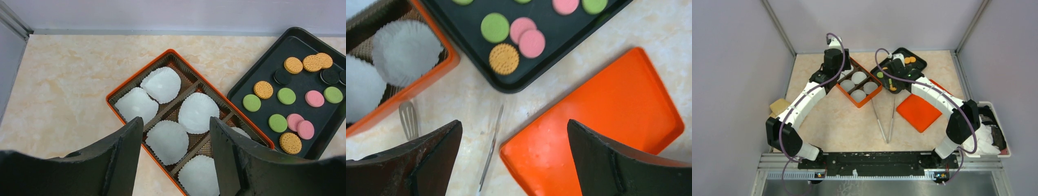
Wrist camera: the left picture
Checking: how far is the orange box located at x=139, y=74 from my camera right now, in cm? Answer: 40.6 centimetres
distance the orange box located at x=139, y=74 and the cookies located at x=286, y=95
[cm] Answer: 37.4 centimetres
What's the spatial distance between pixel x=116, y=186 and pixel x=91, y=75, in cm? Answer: 43.1 centimetres
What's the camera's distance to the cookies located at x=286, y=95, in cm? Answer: 44.8 centimetres
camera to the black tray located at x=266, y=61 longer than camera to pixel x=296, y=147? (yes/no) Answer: yes
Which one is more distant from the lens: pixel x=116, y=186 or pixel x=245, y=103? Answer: pixel x=245, y=103
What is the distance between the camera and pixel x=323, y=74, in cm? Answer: 46.9 centimetres
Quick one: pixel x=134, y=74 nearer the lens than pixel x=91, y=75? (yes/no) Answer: yes
